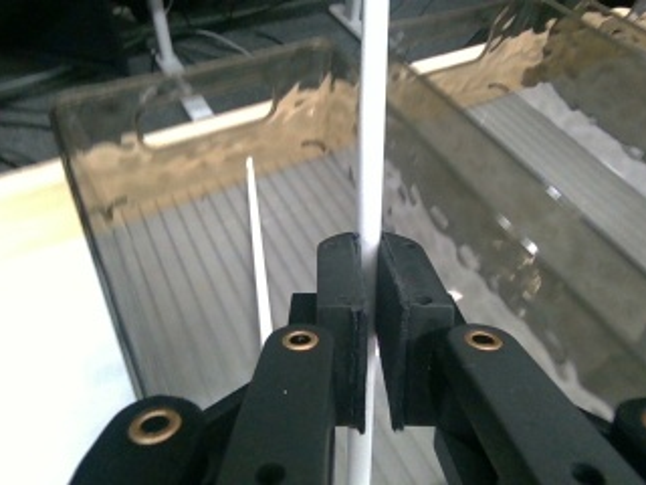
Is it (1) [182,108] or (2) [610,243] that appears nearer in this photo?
(2) [610,243]

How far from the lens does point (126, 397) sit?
20.2 centimetres

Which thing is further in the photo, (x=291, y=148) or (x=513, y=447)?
(x=291, y=148)

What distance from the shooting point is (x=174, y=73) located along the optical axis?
22.8 centimetres

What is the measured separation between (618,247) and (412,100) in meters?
0.131

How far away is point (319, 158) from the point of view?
0.299m

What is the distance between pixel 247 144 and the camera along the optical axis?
0.282 m

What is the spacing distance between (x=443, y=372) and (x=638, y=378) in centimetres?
12.2

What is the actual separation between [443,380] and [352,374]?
0.016m

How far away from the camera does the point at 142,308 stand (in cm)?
22.4

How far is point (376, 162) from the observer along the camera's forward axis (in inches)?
4.42

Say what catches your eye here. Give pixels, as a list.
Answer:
- white chopstick (370, 122)

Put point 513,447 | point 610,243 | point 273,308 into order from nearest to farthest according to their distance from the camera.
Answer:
point 513,447
point 610,243
point 273,308

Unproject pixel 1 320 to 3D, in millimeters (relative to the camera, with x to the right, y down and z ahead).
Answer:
(-163, 39, 220)

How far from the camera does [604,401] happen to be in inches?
6.58

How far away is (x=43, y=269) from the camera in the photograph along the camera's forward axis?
0.784 feet

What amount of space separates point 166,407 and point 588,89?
38.6 centimetres

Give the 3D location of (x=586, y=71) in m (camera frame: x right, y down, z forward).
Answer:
(0.205, -0.133, 0.336)
